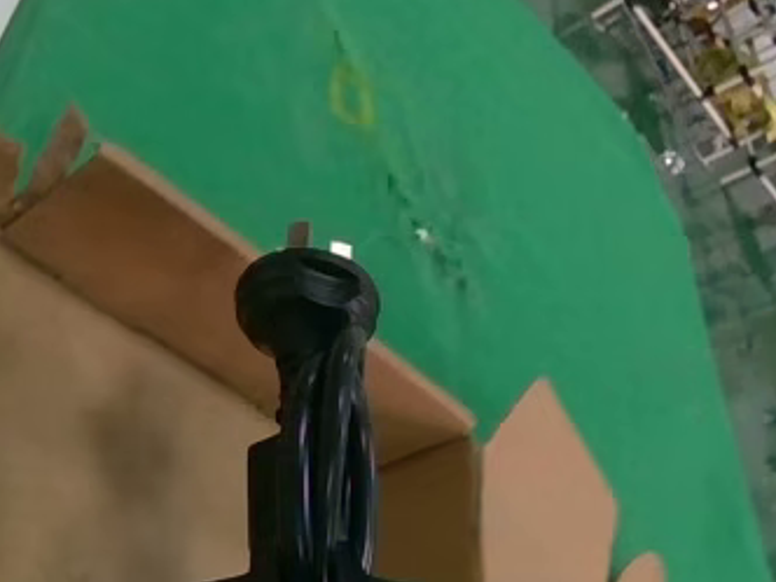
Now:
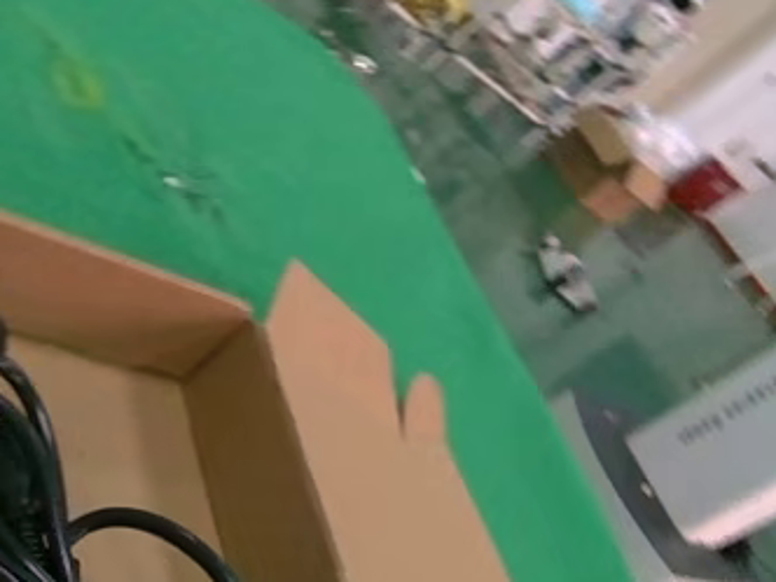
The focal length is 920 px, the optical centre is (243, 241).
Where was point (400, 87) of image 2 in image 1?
[687, 193]
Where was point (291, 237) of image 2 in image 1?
[538, 336]
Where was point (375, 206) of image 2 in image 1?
[643, 328]
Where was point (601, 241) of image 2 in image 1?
out of view
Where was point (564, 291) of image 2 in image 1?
out of view
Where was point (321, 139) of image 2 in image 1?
[603, 232]
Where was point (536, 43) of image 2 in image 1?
out of view
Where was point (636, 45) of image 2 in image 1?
out of view
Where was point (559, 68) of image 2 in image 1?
out of view
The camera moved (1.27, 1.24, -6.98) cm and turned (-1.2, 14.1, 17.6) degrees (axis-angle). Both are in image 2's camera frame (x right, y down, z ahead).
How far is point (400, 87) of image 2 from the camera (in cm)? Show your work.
Match in image 1: (687, 193)
Lens distortion: small
With the camera's turn undone = (687, 193) rotated by (1.2, -14.1, -17.6) degrees = (402, 89)
Parallax in x = 402 − 400 = 2 px, too small to triangulate
Estimated depth ≈ 435.7 cm
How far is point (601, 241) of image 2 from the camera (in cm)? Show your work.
Match in image 1: out of view, so can't triangulate
Estimated depth ≈ 501.5 cm
